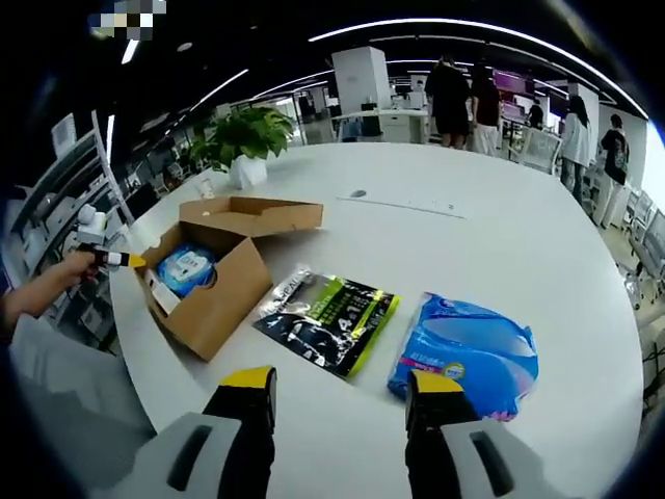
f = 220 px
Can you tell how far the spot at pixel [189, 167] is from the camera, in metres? roughly 4.607 metres
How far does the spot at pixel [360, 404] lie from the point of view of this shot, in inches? roughly 7.1 inches
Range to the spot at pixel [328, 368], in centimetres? roughly 21.2 centimetres
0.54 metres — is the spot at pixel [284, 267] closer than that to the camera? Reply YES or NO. YES
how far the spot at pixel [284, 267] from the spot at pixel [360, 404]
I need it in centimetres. roughly 23.8 centimetres
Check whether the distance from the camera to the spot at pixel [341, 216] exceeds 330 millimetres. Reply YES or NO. YES
